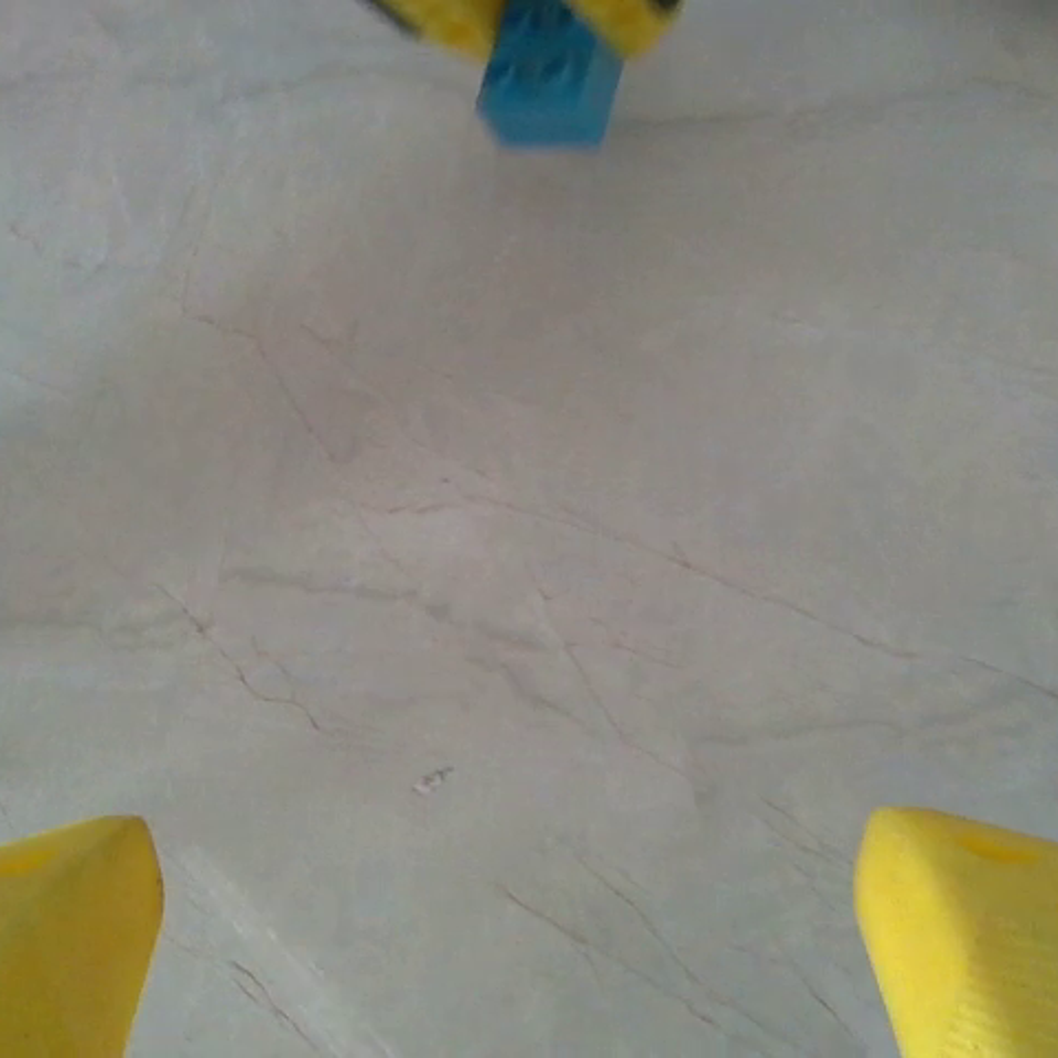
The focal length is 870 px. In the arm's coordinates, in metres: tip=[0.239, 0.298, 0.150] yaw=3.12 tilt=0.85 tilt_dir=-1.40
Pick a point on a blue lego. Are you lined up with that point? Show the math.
Blue lego: at (552, 76)
Where the gripper would land if it went straight down: (618, 865)
Gap right in the picture ~ 0.000 m
Gap up in the picture ~ 0.198 m
Picture right, in the arm's axes = (cos(yaw), sin(yaw)) = (cos(3.12), sin(3.12)) = (-1.000, 0.022)
Picture up, in the arm's axes = (-sin(yaw), cos(yaw)) = (-0.022, -1.000)
Move = gap right * picture right + gap up * picture up = 0.000 * (-1.000, 0.022) + 0.198 * (-0.022, -1.000) = (-0.004, -0.198) m
Goal = tip + move = (0.239, 0.298) + (-0.004, -0.198) = (0.235, 0.100) m
Length of the move = sqrt((-0.004)**2 + (-0.198)**2) = 0.198 m
Lined up (within 0.02 m)? 0.198 >= 0.02, so no
